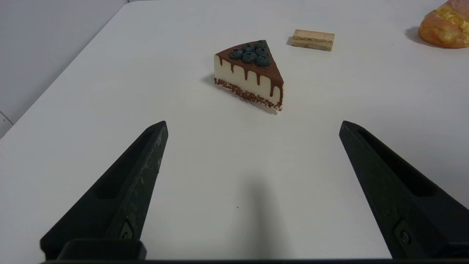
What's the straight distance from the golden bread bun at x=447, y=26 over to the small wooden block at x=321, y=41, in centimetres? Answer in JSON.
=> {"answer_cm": 17.5}
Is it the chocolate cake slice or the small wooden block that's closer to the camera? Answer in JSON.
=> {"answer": "chocolate cake slice"}
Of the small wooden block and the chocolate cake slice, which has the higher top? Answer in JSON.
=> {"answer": "chocolate cake slice"}
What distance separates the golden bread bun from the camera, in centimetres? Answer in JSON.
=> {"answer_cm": 33.1}
